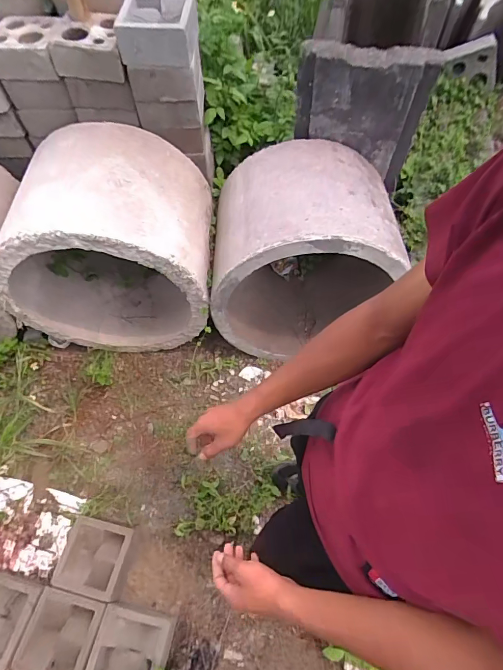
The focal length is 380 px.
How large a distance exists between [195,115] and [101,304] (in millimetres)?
809

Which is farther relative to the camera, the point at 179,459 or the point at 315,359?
the point at 179,459

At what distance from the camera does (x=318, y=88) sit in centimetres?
121.1

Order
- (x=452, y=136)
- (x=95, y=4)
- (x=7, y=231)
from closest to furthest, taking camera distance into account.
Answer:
(x=7, y=231) < (x=95, y=4) < (x=452, y=136)

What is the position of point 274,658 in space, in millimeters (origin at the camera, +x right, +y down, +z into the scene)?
(69, 956, 1143)

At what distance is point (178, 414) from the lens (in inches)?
59.54

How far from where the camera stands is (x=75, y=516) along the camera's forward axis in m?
1.317

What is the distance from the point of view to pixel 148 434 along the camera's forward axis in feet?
4.849

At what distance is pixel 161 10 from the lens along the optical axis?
103.1cm

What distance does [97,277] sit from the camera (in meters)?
1.591

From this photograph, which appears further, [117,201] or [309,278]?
[309,278]

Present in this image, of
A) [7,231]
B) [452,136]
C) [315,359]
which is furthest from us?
[452,136]

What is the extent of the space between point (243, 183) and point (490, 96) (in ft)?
4.281

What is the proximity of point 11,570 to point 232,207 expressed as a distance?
1416 mm

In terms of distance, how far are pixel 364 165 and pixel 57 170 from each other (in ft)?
3.271

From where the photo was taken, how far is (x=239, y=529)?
1.302 meters

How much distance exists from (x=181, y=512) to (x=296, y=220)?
1036 millimetres

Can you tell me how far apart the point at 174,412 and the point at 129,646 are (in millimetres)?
719

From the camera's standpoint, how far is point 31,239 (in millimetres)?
1036

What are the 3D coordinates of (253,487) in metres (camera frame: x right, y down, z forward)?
(0.005, 0.541, 1.368)

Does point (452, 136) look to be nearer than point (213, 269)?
No

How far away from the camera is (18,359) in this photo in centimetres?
152.8

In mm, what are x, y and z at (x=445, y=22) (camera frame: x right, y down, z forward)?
(768, -1237, 1508)
